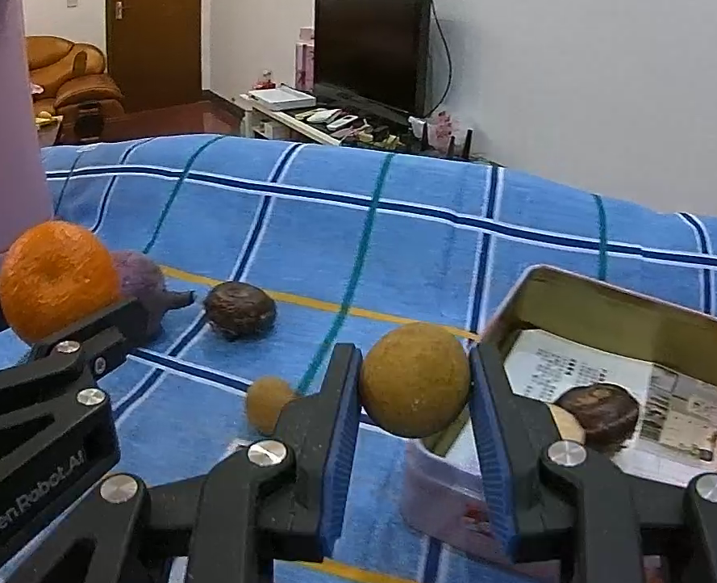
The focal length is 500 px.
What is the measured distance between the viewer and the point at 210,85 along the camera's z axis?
4126 mm

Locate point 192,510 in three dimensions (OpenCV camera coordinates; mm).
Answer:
(-28, 37, 74)

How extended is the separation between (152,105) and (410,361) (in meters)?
4.64

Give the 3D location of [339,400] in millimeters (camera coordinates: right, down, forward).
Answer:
(-4, 22, 100)

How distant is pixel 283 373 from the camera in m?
0.26

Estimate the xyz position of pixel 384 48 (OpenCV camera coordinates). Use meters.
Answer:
(0.085, -0.917, 1.718)

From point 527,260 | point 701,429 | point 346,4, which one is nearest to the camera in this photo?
point 701,429

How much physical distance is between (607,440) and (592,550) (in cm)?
14.5

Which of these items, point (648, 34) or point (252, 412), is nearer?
point (252, 412)

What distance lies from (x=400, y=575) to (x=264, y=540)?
0.12 metres

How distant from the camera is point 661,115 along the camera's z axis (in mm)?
1054

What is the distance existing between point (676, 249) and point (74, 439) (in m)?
0.33

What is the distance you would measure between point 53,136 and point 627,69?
2.25 meters

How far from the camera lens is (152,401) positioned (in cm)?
23.1

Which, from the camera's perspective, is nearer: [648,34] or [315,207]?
[315,207]

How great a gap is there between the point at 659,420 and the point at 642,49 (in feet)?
4.01

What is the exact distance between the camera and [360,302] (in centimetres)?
30.4

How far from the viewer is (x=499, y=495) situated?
0.08 meters

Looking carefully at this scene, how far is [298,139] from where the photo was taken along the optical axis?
79.00 inches

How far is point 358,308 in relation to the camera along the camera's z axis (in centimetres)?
30.2

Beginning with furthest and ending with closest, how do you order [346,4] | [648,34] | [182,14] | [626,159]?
[182,14] > [346,4] > [626,159] > [648,34]

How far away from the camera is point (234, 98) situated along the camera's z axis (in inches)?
142.62
